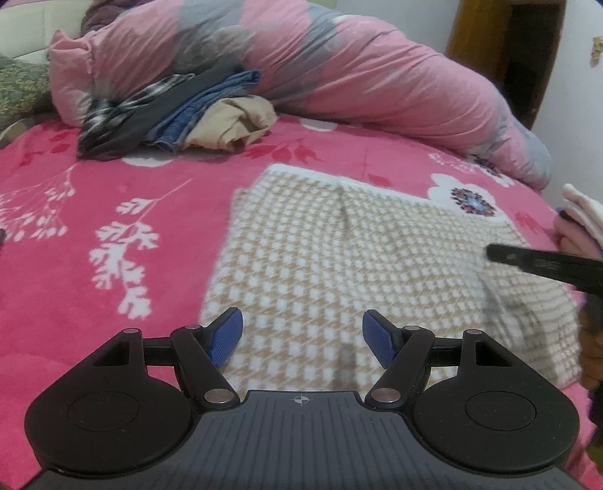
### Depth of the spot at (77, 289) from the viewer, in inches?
7.3

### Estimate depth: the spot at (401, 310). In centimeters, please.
21.0

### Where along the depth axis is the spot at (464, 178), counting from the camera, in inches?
24.7

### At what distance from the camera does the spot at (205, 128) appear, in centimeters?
39.7

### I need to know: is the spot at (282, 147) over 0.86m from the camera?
no

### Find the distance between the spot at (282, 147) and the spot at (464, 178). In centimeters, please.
47.1

